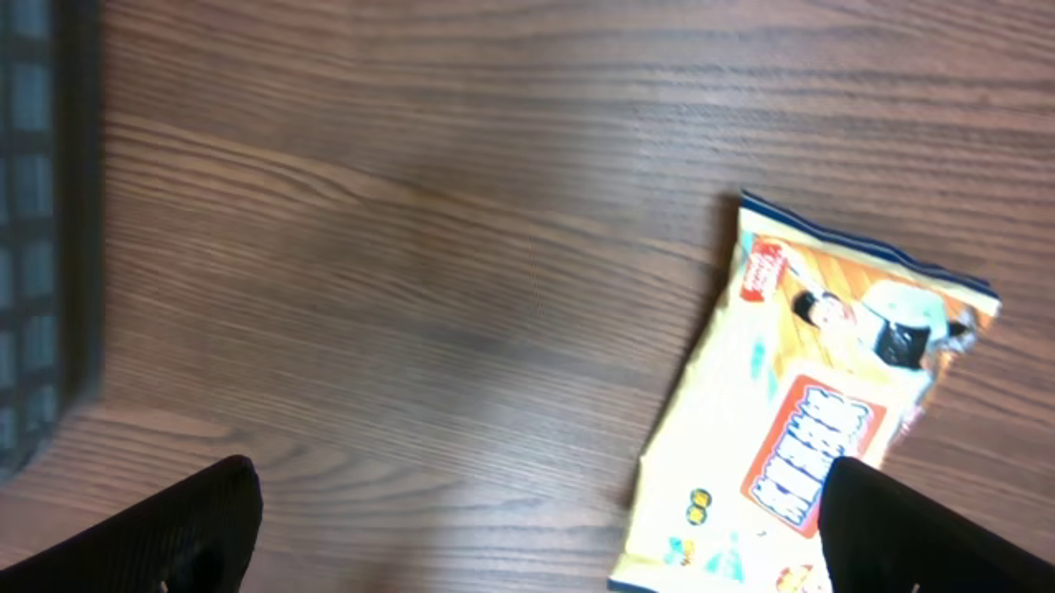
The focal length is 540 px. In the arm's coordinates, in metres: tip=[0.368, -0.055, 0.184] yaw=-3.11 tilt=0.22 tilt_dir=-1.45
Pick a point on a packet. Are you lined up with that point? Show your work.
Packet: pixel (844, 322)
Where the gripper would land: (536, 278)
Offset right in the picture ≈ 0.142 m
Offset up in the picture ≈ -0.010 m
Picture right, in the arm's axes = (cos(yaw), sin(yaw)) = (cos(-3.11), sin(-3.11)) = (-1.000, -0.032)
Picture up, in the arm's axes = (-sin(yaw), cos(yaw)) = (0.032, -1.000)
Move = offset right × picture right + offset up × picture up = 0.142 × (-1.000, -0.032) + (-0.010) × (0.032, -1.000) = (-0.142, 0.005) m
Goal = tip + move = (0.368, -0.055) + (-0.142, 0.005) = (0.226, -0.050) m
Distance to move = √((-0.142)² + 0.005²) = 0.142 m
Lined up (within 0.02 m)? 0.142 ≥ 0.02, so no
